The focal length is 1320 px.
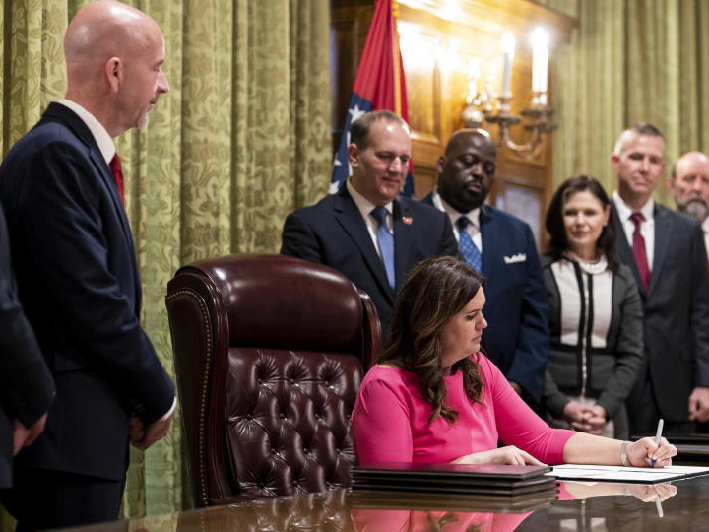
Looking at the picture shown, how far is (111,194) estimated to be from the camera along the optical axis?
2.52 metres

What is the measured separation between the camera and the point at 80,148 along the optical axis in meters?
2.44

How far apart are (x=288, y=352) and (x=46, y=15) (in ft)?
4.33

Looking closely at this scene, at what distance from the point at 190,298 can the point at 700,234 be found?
2373 millimetres

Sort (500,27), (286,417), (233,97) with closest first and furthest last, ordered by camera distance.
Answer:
(286,417), (233,97), (500,27)

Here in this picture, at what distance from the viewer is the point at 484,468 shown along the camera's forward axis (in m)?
2.10

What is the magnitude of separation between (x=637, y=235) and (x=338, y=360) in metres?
1.86

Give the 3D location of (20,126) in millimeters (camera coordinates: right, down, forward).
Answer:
(-894, -374, 3599)

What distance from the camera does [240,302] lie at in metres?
2.82

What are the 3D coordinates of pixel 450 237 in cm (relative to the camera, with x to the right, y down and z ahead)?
(29, -8, 399)

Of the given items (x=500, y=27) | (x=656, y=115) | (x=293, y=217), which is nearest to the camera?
(x=293, y=217)

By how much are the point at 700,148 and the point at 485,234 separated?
4207mm

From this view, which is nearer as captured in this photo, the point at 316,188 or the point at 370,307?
the point at 370,307

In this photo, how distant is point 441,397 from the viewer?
2620mm

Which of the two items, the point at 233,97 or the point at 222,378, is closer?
the point at 222,378

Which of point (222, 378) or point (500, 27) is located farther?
point (500, 27)

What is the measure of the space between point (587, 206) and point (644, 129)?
553 mm

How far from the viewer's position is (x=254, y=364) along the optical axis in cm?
286

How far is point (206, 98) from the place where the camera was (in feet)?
14.0

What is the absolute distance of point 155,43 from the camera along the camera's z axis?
2600 mm

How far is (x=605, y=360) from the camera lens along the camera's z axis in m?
4.13

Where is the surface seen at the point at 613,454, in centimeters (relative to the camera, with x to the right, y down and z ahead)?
(52, 38, 261)

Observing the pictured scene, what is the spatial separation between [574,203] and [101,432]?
2173 mm
